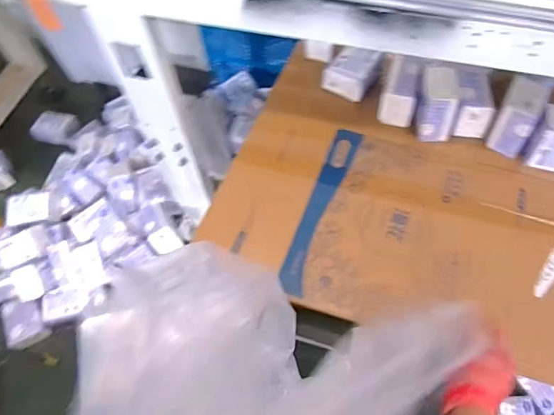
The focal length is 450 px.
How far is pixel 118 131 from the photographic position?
148.6 cm

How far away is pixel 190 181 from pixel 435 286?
646 mm

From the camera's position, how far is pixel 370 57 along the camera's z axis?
93.0cm

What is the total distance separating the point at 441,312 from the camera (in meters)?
0.482

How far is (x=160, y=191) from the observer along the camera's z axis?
1.351m

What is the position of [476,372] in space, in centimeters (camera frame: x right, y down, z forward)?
(19.3, 15.9, 43.8)

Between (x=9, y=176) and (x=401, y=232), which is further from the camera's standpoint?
(x=9, y=176)

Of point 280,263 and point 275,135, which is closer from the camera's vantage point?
point 280,263

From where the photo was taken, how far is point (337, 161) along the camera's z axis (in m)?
0.886

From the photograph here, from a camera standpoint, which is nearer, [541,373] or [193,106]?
[541,373]

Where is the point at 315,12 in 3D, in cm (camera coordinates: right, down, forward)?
(5.6, -28.1, 63.0)

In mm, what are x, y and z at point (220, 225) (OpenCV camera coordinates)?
(-99, 30, 830)

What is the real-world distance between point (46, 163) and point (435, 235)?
4.844ft

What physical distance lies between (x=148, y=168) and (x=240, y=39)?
0.470 meters

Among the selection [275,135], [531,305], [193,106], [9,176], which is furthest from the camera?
[9,176]

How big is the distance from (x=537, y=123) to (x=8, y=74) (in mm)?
1699

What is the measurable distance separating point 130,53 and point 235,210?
358 mm

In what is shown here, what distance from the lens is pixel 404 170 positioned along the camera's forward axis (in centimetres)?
85.5

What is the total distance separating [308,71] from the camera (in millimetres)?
1021

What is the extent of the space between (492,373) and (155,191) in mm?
1085

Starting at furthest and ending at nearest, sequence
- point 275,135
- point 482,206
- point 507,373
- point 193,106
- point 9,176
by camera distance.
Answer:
point 9,176, point 193,106, point 275,135, point 482,206, point 507,373

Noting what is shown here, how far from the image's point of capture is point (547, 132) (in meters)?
0.756

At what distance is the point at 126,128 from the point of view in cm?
146.7
